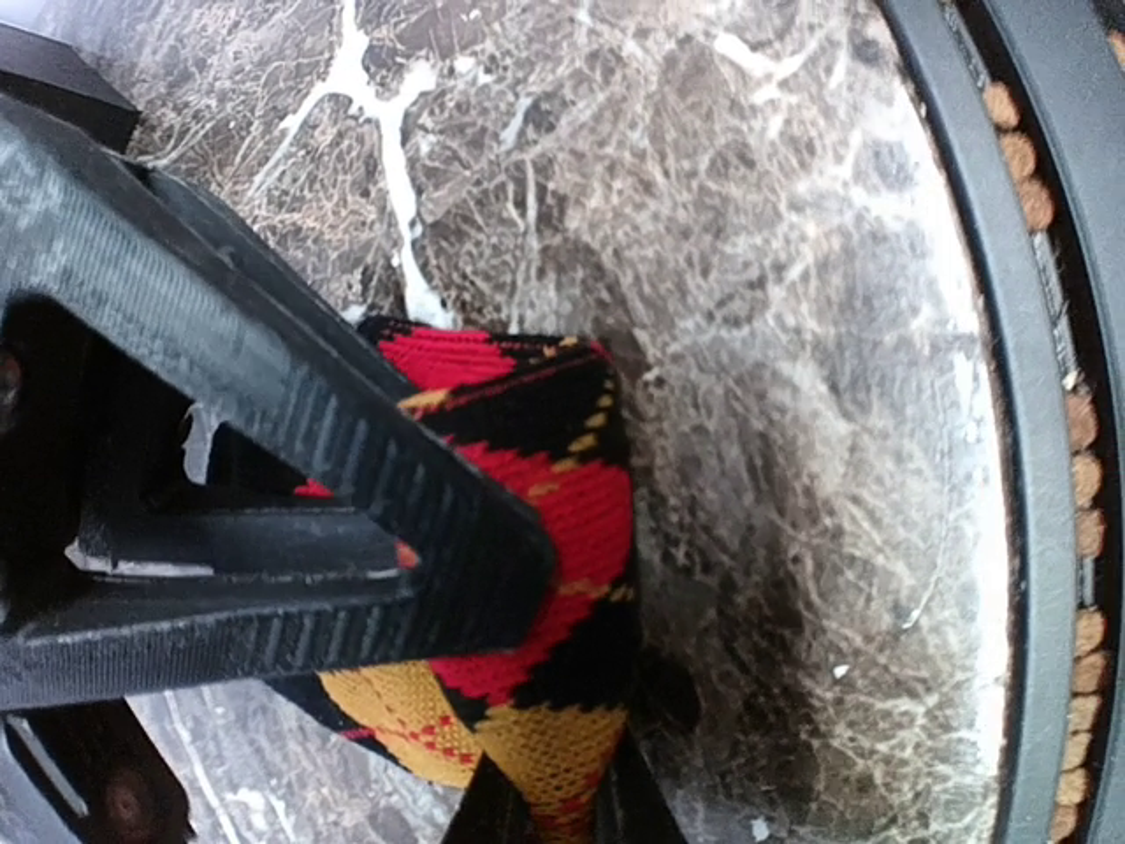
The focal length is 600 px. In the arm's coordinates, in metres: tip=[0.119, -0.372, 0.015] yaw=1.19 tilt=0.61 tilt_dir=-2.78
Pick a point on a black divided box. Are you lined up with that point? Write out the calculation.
Black divided box: pixel (79, 101)
Where the gripper would land, going straight down: (580, 724)
Error right in the image ≈ -0.188 m
Error up in the image ≈ 0.182 m
Image right, in the arm's axes = (cos(yaw), sin(yaw)) = (cos(1.19), sin(1.19)) = (0.372, 0.928)
Image up, in the arm's axes = (-sin(yaw), cos(yaw)) = (-0.928, 0.372)
Move = error right · image right + error up · image up = -0.188 · (0.372, 0.928) + 0.182 · (-0.928, 0.372) = (-0.239, -0.107) m
New position = tip + move = (0.119, -0.372) + (-0.239, -0.107) = (-0.120, -0.479) m
Distance to move = √((-0.239)² + (-0.107)²) = 0.262 m
Lined up (within 0.02 m)? 0.262 ≥ 0.02, so no
